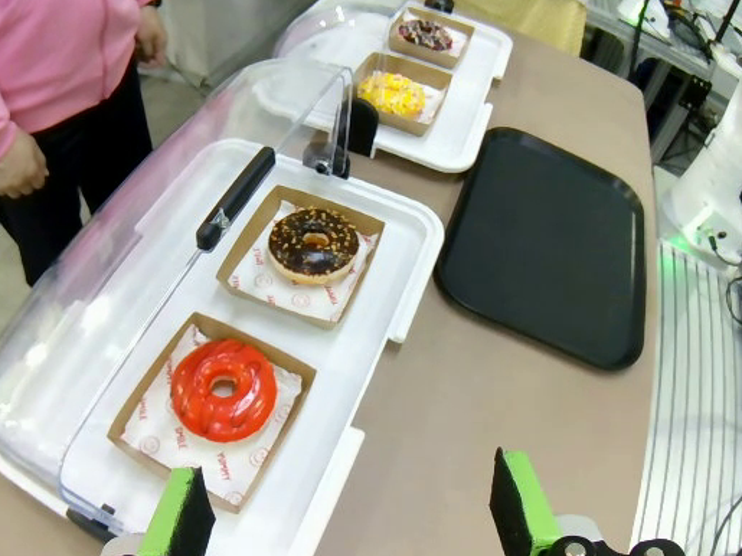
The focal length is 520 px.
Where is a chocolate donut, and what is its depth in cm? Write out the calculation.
Position in the image: (314, 241)
Edges: (268, 242), (357, 249)
Apparent size = √((357 − 268)² + (249 − 242)²) = 89 px
Real size ≈ 9.2 cm
Distance from the camera = focal length × real size ÷ apparent size = 520 × 9.2 ÷ 89 = 53.8 cm
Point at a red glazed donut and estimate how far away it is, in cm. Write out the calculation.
Position in the image: (218, 418)
Edges: (172, 390), (275, 390)
Apparent size = 275 − 172 = 103 px
Real size ≈ 8.8 cm
Distance from the camera = focal length × real size ÷ apparent size = 520 × 8.8 ÷ 103 = 44.4 cm
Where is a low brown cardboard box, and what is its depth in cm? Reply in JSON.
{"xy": [427, 75], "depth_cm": 73.3}
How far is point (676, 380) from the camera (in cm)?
64.5
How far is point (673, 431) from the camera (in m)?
0.60
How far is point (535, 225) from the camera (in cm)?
61.3
